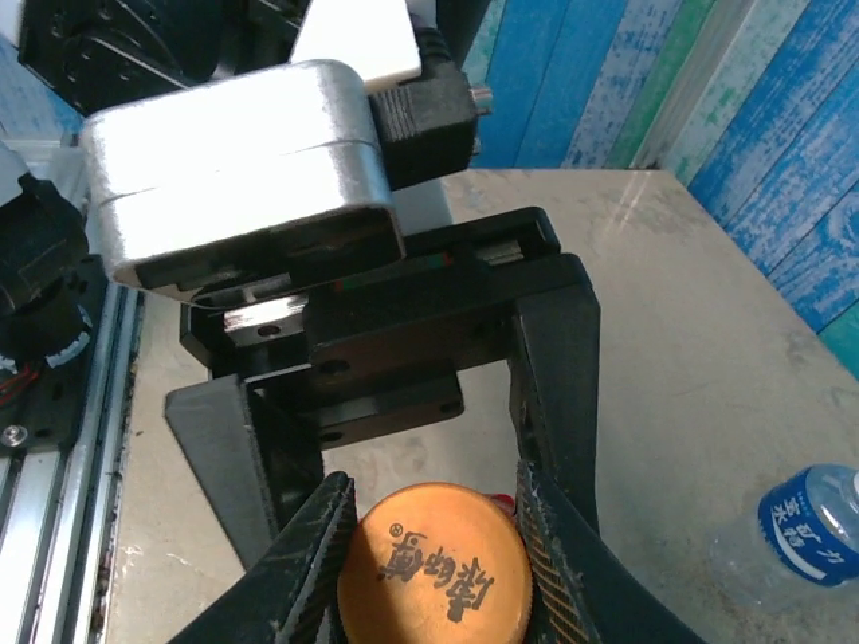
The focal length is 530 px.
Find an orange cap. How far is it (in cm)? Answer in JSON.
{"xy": [436, 570], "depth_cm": 7.5}
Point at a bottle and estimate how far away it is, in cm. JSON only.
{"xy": [788, 553], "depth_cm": 32.6}
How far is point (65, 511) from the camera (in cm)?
35.0
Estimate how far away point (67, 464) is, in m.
0.37
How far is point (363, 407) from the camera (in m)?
0.16
